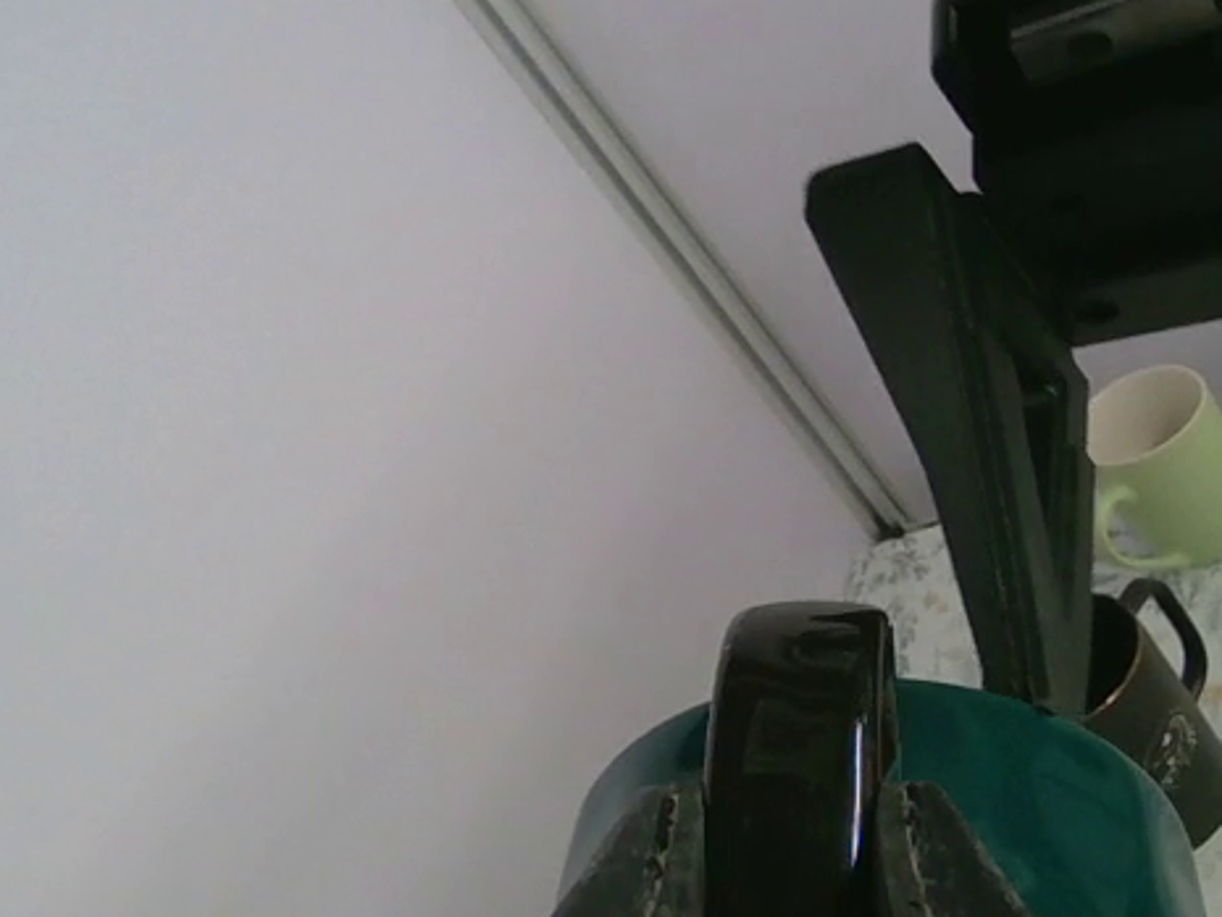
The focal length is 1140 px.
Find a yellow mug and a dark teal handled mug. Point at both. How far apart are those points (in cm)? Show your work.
Yellow mug: pixel (1173, 484), depth ≈ 63.6 cm
Dark teal handled mug: pixel (1073, 818), depth ≈ 12.7 cm
Gap across the image ≈ 19.5 cm
Depth gap = 63.6 - 12.7 = 50.9 cm
Distance = √(gap across the image² + depth gap²) = √(19.5² + 50.9²) = 54.5 cm
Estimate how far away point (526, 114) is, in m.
0.752
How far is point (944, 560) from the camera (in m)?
0.835
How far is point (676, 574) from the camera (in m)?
0.717
